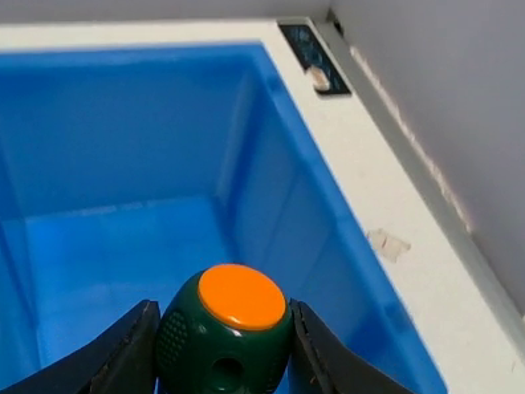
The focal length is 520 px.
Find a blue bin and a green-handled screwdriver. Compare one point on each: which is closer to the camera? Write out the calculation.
Blue bin: at (122, 170), depth ≈ 31.0 cm
Green-handled screwdriver: at (223, 342), depth ≈ 11.5 cm
Depths: 11.5 < 31.0
Closer to the camera: green-handled screwdriver
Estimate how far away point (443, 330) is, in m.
0.332
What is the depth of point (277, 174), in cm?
26.5
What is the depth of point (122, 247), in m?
0.318
